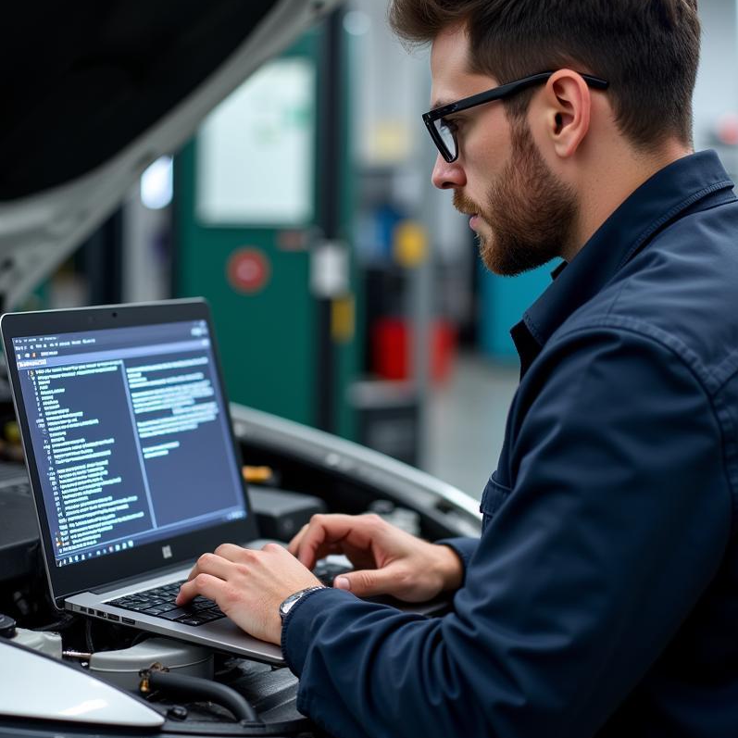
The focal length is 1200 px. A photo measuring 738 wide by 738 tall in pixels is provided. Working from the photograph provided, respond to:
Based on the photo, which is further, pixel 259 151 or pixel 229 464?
pixel 259 151

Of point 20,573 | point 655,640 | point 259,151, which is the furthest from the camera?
point 259,151

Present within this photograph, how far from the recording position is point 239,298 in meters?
5.38

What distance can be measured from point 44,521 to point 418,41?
0.69 meters

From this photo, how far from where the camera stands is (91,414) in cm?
150

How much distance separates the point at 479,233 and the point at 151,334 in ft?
1.82

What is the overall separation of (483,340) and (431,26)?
1048cm

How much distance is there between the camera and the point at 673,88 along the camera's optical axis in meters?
1.19

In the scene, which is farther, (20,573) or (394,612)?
(20,573)

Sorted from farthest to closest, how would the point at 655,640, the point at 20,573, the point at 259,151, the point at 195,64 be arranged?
the point at 259,151 > the point at 195,64 > the point at 20,573 > the point at 655,640

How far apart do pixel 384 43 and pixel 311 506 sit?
38.6ft

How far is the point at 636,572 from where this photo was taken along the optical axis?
960 mm

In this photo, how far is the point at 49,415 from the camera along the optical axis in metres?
1.44

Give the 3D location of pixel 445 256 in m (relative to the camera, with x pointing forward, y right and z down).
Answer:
(12.21, 0.78, -1.15)

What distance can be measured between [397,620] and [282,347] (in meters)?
4.22

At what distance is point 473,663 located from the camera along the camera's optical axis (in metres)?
1.00

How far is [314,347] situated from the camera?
17.3 feet

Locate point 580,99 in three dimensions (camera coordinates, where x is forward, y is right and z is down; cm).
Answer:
(113, 20, -26)

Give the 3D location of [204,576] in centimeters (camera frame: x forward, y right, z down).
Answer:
(131, -18, 22)

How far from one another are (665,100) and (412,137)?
10.1 meters

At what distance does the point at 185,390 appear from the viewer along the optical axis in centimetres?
166

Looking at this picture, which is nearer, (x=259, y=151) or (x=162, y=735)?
(x=162, y=735)

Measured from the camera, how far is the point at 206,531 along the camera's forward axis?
1.64 meters
